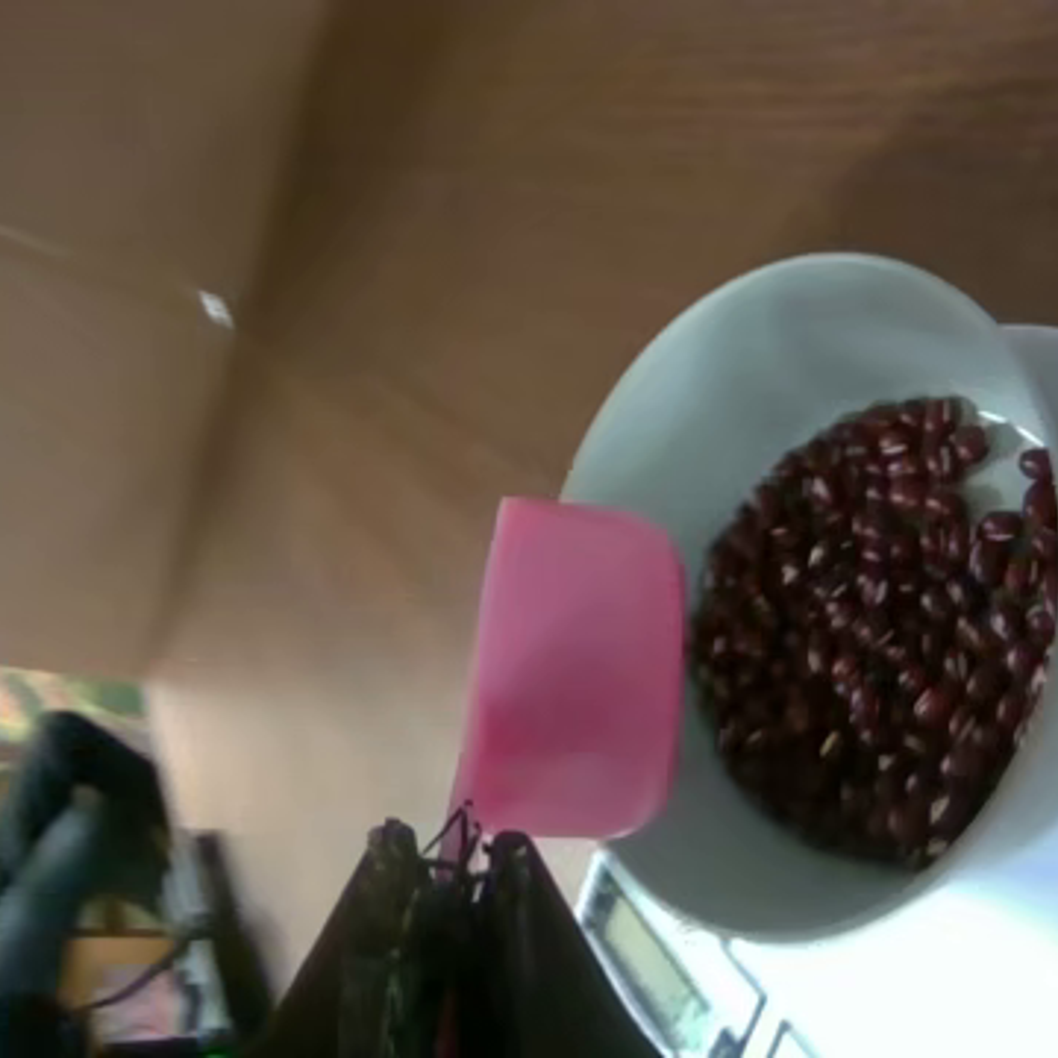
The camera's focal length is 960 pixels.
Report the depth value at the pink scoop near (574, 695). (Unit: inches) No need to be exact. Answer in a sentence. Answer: Measured from the camera, the pink scoop near (574, 695) is 4in away.
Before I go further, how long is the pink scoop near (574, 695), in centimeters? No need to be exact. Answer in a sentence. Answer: Based on the photo, the length of the pink scoop near (574, 695) is estimated at 4cm.
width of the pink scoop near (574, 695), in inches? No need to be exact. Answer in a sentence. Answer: In reality, the pink scoop near (574, 695) is 1in wide.
